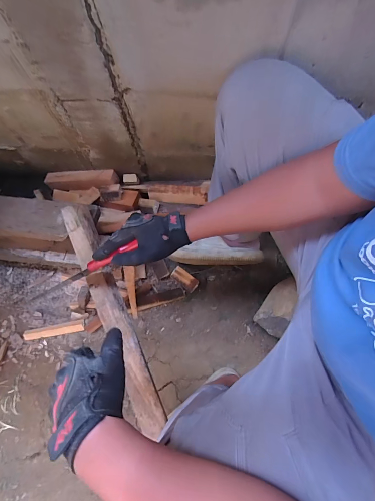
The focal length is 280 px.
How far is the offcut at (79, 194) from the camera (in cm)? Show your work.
Edge pixels: (52, 198), (100, 195)
Real size: about 15.2 cm
Apparent size = sqrt((100 - 52)^2 + (198 - 195)^2) = 48 px
Distance from the camera = focal length * real size / apparent size = 280 * 15.2 / 48 = 88.7 cm
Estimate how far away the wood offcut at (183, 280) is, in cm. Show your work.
Edge pixels: (173, 269), (196, 288)
Real size: about 9.2 cm
Apparent size = sqrt((196 - 173)^2 + (288 - 269)^2) = 30 px
Distance from the camera = focal length * real size / apparent size = 280 * 9.2 / 30 = 85.9 cm
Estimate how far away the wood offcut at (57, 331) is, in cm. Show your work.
Edge pixels: (23, 337), (84, 324)
Real size: about 18.9 cm
Apparent size = sqrt((84 - 23)^2 + (337 - 324)^2) = 62 px
Distance from the camera = focal length * real size / apparent size = 280 * 18.9 / 62 = 85.4 cm
